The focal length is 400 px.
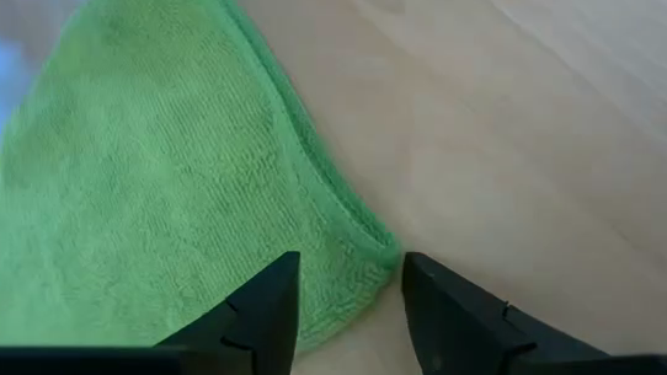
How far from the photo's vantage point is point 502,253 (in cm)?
10.0

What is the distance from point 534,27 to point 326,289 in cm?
9.1

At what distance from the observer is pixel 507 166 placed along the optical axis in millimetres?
103

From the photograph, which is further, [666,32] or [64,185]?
[64,185]

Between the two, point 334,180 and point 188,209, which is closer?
point 334,180

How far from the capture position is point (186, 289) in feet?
0.496

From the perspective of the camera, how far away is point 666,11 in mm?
92

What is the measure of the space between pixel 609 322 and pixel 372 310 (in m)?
0.057

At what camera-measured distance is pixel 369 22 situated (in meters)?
0.129

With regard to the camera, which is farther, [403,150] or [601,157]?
[403,150]

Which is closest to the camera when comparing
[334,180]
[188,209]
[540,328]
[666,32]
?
[540,328]

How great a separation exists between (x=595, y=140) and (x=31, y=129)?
26.6 centimetres

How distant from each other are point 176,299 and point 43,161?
0.129 metres

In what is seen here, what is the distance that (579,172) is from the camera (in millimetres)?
95

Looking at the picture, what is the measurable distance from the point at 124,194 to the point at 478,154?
150 millimetres

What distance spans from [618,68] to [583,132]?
0.053 feet

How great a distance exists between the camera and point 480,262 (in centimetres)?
10.2

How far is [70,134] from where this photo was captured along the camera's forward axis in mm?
203

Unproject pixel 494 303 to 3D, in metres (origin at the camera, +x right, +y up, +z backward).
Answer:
(0.030, -0.021, -0.074)

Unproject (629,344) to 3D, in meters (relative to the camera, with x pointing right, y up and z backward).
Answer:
(0.063, -0.034, -0.085)

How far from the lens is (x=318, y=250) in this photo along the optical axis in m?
0.125

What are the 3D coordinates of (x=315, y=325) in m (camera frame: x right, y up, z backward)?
(-0.006, -0.042, -0.121)

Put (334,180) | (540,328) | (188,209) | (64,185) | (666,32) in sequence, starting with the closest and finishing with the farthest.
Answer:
(540,328)
(666,32)
(334,180)
(188,209)
(64,185)
